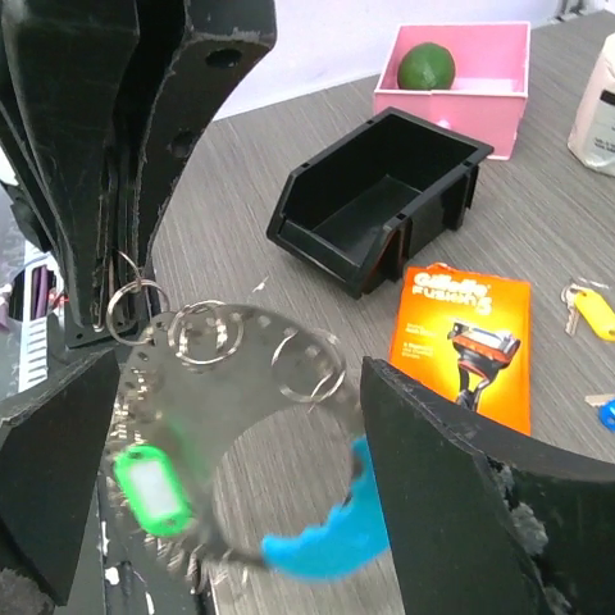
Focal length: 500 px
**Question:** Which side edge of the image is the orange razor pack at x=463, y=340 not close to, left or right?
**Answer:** left

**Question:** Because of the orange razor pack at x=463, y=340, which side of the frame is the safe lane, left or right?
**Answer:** left

